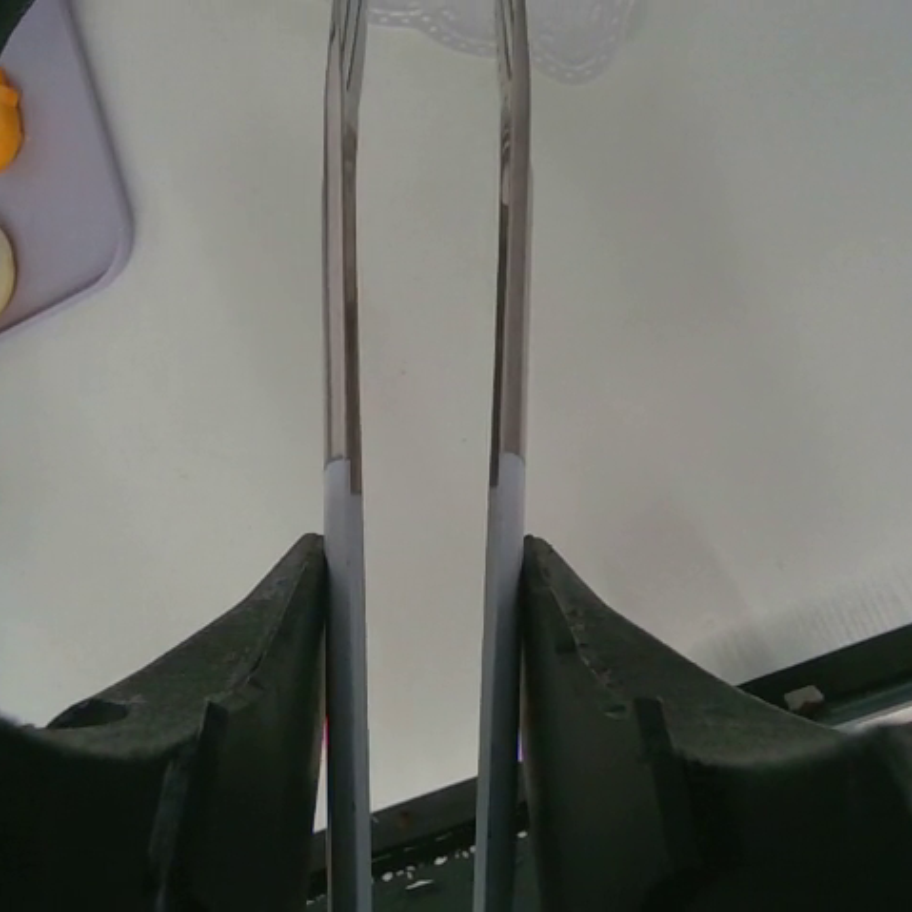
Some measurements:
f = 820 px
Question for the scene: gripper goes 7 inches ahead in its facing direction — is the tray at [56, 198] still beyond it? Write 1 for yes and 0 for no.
1
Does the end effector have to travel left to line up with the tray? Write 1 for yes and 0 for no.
1
